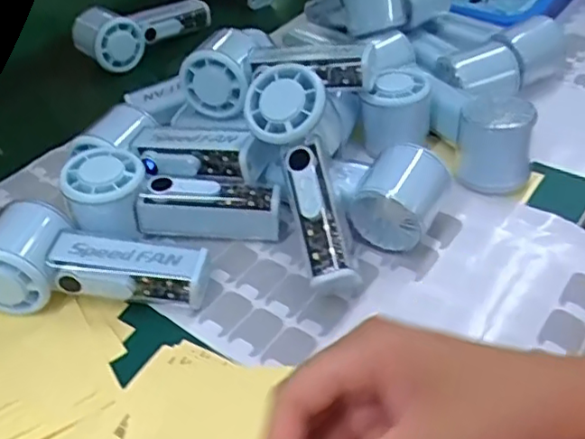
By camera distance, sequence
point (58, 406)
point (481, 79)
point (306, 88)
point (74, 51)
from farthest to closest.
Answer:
point (74, 51) > point (481, 79) > point (306, 88) > point (58, 406)

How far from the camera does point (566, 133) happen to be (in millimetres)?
659

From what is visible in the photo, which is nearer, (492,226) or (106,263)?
(106,263)

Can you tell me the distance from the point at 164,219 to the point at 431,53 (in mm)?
309

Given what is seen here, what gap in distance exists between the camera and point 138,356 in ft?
1.283

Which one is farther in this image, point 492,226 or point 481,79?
point 481,79

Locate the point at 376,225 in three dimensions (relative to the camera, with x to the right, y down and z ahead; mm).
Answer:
(58, 4, 427)

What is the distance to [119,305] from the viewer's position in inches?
16.47

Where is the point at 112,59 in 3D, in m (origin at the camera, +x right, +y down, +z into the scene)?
(-0.192, -0.171, 0.660)

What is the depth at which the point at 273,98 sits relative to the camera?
42.1 centimetres

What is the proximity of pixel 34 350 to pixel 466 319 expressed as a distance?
0.276 metres

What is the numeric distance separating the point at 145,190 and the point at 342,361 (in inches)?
9.52

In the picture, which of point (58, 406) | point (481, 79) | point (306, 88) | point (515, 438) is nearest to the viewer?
point (515, 438)

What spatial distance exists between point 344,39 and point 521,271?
31.0 cm

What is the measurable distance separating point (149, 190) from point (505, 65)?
0.317 metres

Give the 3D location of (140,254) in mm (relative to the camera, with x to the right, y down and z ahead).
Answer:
(-100, 23, 410)

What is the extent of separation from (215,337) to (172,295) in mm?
41

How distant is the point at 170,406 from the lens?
35.6 centimetres

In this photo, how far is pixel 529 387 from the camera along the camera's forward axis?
0.745 ft

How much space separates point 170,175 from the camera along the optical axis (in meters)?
0.459

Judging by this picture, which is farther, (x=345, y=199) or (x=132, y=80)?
(x=132, y=80)

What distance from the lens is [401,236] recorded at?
42.2cm

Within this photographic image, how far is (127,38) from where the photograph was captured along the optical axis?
66.2 centimetres
